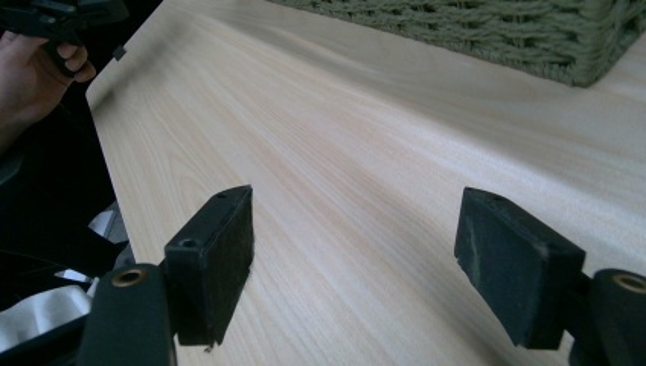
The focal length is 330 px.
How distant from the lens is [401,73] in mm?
204

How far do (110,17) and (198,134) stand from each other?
195 millimetres

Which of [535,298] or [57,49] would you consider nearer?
[535,298]

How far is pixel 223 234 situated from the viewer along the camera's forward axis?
75 mm

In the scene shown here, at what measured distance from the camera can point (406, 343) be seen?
13.7cm

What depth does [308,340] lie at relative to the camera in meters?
0.159

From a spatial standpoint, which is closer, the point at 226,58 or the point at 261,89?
the point at 261,89

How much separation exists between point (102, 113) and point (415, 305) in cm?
48.9

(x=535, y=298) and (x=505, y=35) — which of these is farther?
(x=505, y=35)

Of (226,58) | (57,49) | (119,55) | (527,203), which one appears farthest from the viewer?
(119,55)

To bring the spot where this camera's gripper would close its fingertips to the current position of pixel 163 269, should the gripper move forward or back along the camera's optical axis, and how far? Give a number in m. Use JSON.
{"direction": "back", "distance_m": 0.043}

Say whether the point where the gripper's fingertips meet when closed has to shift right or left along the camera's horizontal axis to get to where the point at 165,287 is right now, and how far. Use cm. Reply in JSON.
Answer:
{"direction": "left", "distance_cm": 3.9}

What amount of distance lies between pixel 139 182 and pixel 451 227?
28.6 centimetres

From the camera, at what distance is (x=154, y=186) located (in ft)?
0.972

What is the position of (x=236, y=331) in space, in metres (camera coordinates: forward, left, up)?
(0.182, 0.047, -0.082)

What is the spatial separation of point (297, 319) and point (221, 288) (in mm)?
103

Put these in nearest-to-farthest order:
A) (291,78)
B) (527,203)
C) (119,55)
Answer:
(527,203) → (291,78) → (119,55)

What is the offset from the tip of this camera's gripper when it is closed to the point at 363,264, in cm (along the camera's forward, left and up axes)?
(4.9, -1.1, -3.3)

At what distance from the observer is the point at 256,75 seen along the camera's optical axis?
0.290 m

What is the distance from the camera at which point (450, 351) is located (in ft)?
0.419

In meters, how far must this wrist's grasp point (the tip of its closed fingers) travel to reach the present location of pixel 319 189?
0.085

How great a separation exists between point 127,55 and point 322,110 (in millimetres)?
451

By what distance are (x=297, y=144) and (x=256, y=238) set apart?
68mm

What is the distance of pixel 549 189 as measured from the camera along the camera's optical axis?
0.442 feet

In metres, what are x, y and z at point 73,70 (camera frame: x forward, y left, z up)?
(0.424, 0.321, 0.144)

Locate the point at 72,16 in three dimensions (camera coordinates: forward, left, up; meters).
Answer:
(0.342, 0.260, 0.173)

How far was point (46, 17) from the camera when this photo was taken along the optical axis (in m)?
0.338
